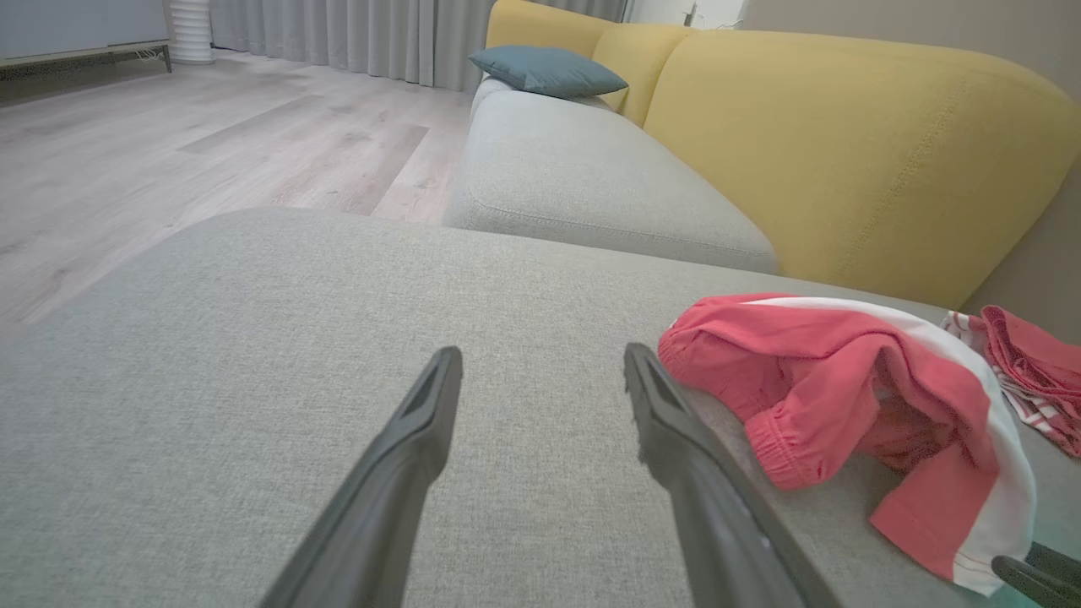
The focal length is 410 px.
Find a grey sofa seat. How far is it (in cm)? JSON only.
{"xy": [204, 387], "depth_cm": 21.1}
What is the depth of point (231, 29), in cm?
293.0
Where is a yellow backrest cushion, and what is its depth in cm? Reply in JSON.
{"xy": [888, 149], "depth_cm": 56.7}
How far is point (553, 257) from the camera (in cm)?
40.5
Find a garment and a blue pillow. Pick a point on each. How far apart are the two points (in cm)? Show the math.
Garment: at (842, 378), depth ≈ 19.2 cm
Blue pillow: at (553, 73), depth ≈ 150.1 cm
Difference across the image ≈ 94.9 cm
Depth difference = 150.1 - 19.2 = 130.9 cm
Straight-line distance = sqrt(difference across the image^2 + depth difference^2) = sqrt(94.9^2 + 130.9^2) = 161.7 cm
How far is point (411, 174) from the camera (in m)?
1.563
